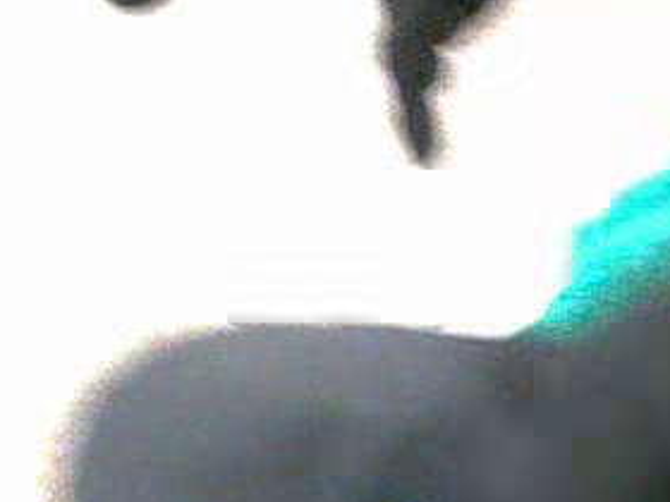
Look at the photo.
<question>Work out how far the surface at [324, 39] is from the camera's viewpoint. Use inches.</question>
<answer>Depth: 36.4 in.</answer>
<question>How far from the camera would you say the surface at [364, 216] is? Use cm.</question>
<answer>Maybe 88.3 cm.</answer>
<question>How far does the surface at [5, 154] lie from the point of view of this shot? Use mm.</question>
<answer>Close to 722 mm.</answer>
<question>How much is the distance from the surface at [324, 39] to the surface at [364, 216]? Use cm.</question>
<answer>About 18.7 cm, straight-line.</answer>
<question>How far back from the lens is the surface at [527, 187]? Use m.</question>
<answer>The camera is 1.016 m from the surface at [527, 187].</answer>
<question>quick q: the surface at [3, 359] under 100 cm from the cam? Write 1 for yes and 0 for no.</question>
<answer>1</answer>
